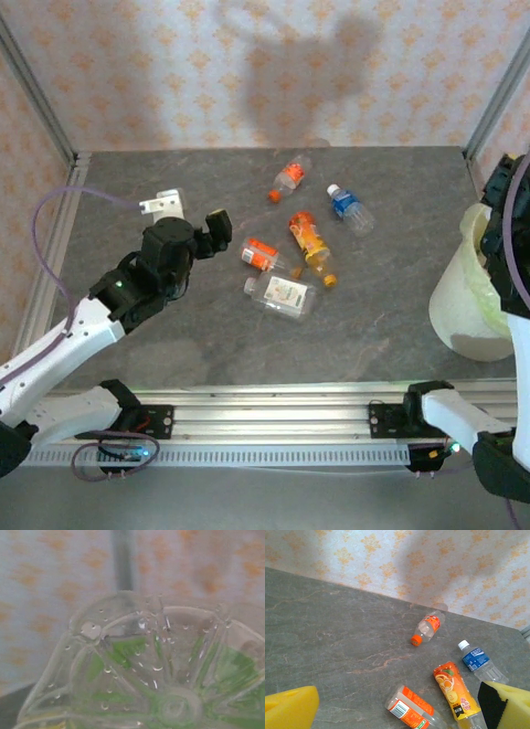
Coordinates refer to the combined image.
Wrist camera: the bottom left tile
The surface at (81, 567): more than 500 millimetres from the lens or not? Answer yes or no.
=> yes
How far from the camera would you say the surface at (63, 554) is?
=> Looks like 59.2 centimetres.
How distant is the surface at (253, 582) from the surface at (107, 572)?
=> Around 39.2 centimetres.
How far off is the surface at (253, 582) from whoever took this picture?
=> 34.2 centimetres from the camera.
